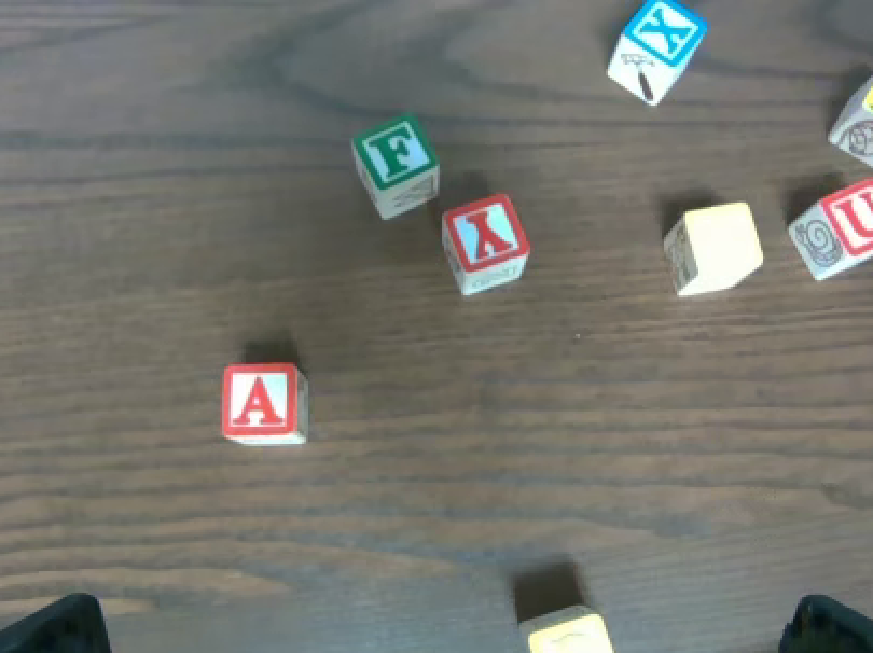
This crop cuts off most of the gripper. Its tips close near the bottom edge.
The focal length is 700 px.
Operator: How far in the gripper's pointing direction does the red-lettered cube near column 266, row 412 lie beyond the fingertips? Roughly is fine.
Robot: Approx. 182 millimetres
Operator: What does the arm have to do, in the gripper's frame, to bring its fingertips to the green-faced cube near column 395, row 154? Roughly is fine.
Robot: Left 19 millimetres, up 30 millimetres, forward 252 millimetres
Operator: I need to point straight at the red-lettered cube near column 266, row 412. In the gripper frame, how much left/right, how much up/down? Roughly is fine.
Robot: Left 71 millimetres, down 62 millimetres
